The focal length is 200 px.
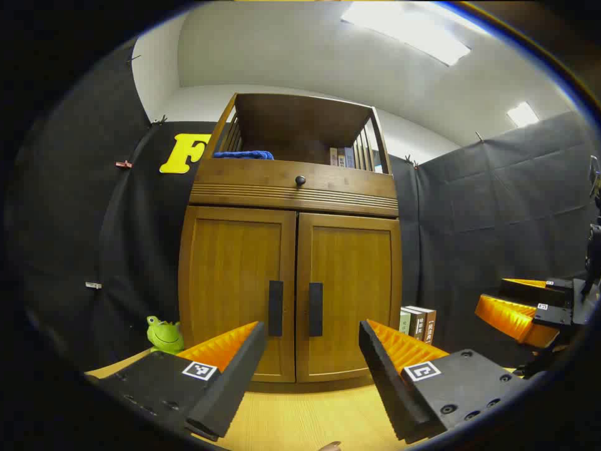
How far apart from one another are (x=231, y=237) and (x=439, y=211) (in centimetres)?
131.0

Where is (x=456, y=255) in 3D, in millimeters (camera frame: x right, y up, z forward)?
(951, -205, 948)

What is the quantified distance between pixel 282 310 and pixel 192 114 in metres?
1.89

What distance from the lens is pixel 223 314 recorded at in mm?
407

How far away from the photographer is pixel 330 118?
806 mm

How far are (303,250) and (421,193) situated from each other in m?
1.29

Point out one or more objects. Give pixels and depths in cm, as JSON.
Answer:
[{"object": "cabinet", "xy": [291, 250], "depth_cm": 46.7}]

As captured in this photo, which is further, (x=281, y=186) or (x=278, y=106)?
(x=278, y=106)

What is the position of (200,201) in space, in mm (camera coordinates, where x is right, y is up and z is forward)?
(-259, 71, 467)

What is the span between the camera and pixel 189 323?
381 mm

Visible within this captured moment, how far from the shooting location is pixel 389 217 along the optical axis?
524 mm

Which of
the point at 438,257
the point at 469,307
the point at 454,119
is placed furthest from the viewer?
the point at 454,119

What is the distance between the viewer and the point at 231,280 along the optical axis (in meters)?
0.43

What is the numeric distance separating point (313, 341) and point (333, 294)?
145 millimetres

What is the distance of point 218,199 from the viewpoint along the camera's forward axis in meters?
0.47

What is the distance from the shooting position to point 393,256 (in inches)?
19.16

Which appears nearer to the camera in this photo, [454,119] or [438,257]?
[438,257]

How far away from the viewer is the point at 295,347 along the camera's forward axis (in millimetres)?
411
